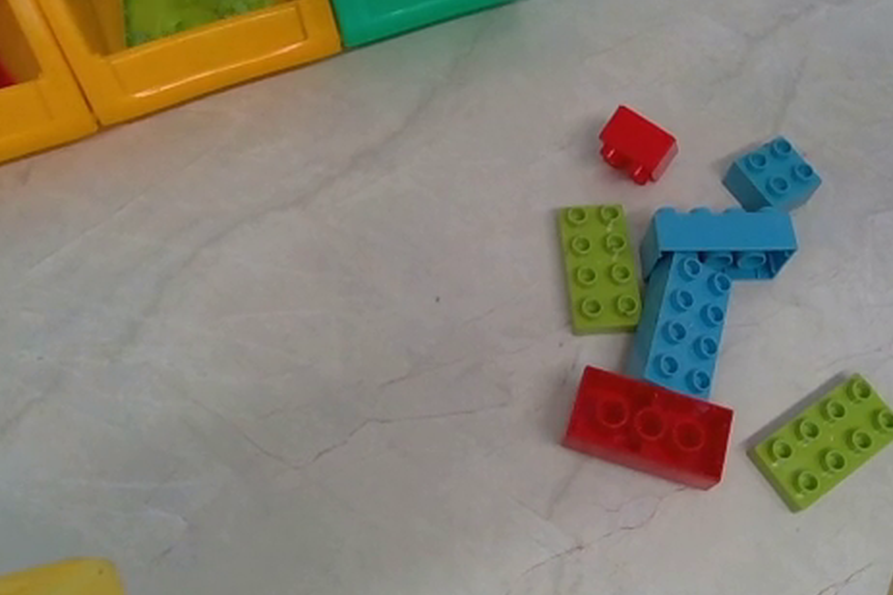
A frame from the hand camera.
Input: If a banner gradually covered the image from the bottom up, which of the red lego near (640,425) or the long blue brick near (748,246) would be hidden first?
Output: the red lego
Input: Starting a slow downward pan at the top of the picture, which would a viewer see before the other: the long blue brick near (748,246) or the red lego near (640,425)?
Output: the long blue brick
